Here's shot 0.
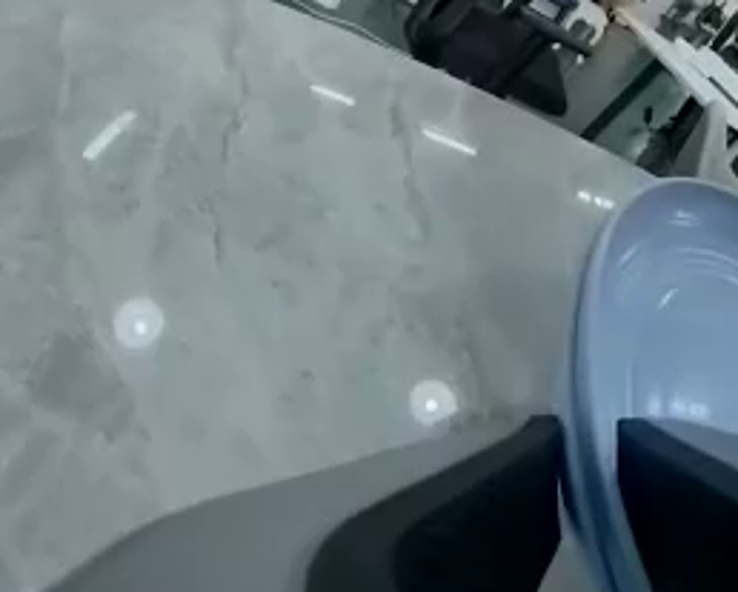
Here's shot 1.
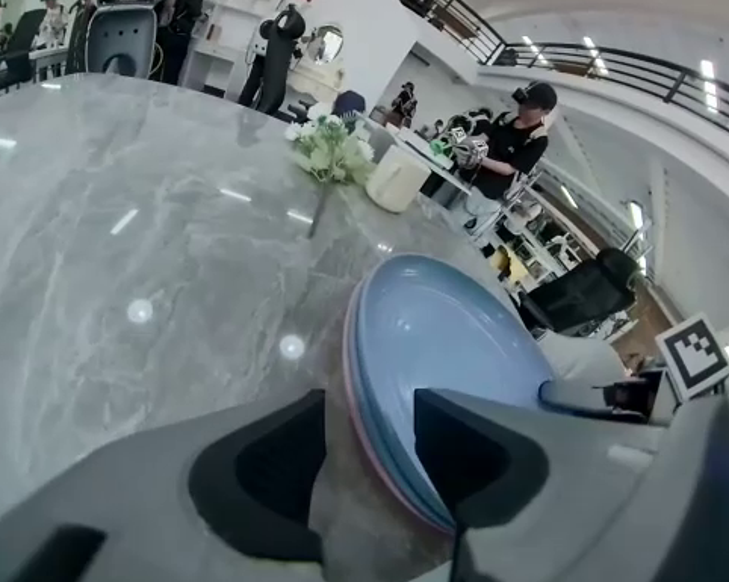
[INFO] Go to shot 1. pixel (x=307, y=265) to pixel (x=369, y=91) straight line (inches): 144
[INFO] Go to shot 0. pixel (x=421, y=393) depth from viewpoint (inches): 9
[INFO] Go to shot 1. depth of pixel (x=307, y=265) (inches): 8
